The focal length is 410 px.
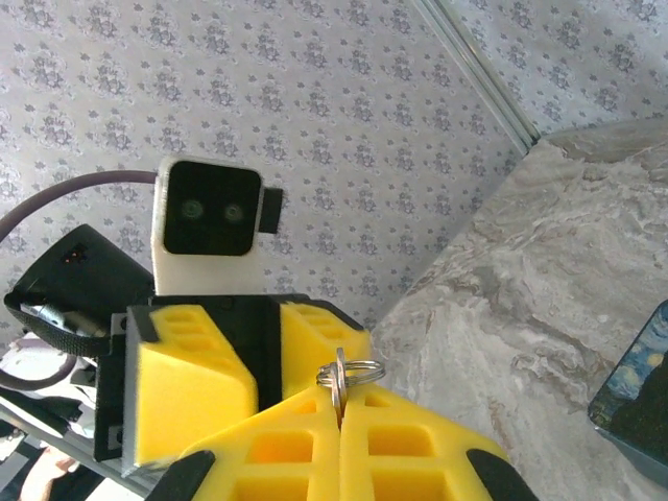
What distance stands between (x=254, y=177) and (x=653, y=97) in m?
0.679

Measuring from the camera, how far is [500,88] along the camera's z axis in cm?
81.0

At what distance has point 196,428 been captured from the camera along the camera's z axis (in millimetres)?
104

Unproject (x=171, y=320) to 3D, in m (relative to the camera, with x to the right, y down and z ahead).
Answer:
(-0.053, 0.023, 0.132)

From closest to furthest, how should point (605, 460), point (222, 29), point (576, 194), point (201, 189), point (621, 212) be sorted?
point (201, 189), point (605, 460), point (621, 212), point (576, 194), point (222, 29)

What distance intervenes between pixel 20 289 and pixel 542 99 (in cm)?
83.7

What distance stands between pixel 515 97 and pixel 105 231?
800mm

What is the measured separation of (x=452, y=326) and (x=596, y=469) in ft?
0.918

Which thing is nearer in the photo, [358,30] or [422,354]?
[422,354]

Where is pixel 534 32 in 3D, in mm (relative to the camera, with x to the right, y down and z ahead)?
(322, -352, 654)

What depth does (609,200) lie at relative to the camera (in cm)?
55.9

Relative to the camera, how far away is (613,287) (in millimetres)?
461

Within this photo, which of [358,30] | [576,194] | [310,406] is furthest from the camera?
[358,30]

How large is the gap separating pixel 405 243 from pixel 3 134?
0.704 m

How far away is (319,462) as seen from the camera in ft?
0.200

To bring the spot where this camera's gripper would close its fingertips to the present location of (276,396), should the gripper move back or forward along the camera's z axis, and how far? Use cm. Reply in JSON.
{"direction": "forward", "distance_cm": 5.8}

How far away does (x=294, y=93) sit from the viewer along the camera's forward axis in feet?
2.391

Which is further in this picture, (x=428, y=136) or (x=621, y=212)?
(x=428, y=136)

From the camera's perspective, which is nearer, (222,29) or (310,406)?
(310,406)

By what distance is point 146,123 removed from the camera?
668mm

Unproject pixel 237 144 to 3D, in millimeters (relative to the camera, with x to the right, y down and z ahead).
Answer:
(-173, -185, 713)

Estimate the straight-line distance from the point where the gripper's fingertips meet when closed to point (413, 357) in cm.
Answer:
56.2

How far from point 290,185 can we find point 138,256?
0.290 meters

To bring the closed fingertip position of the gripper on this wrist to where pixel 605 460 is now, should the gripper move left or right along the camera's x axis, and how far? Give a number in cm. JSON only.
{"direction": "right", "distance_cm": 23.2}

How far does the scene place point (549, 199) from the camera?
657 mm

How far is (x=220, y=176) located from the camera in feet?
0.534

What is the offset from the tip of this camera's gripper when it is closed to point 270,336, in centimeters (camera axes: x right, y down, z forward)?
(-2.8, 0.0, 7.3)
